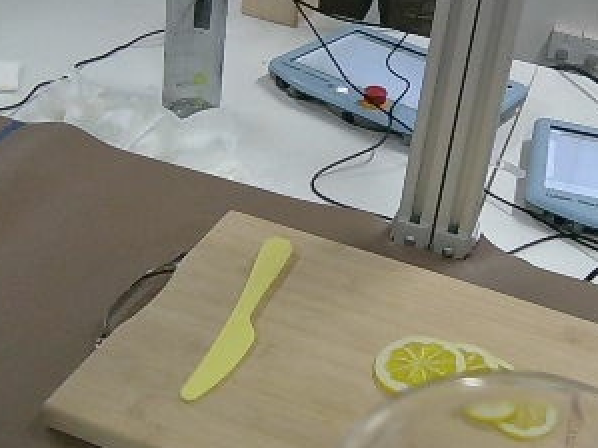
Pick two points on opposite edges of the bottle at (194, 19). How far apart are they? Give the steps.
True span ≈ 6.5 cm
Endpoints: (167, 18), (225, 21)
Apparent span = sqrt((225 - 167)^2 + (21 - 18)^2) = 58 px
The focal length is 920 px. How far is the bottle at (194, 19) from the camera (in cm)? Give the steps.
Distance = focal length * true span / apparent span = 920 * 6.5 / 58 = 103.1 cm
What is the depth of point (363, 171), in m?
1.06
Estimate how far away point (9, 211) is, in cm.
72.6
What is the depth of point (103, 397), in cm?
55.1
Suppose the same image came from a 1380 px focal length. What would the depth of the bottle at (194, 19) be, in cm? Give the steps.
Distance = focal length * true span / apparent span = 1380 * 6.5 / 58 = 154.7 cm
